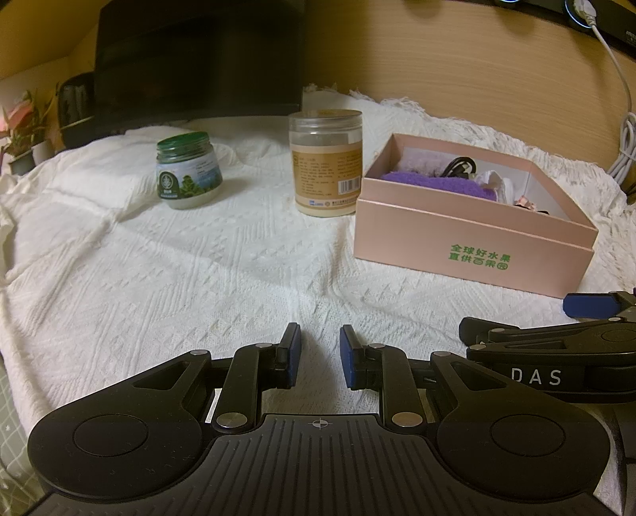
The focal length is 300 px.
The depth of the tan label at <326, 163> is 264 mm.
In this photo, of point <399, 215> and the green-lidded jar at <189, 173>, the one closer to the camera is point <399, 215>.
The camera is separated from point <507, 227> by 176 mm.
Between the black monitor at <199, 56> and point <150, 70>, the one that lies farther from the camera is point <150, 70>.
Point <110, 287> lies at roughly 204 mm from the camera.
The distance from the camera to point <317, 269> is 215 mm.
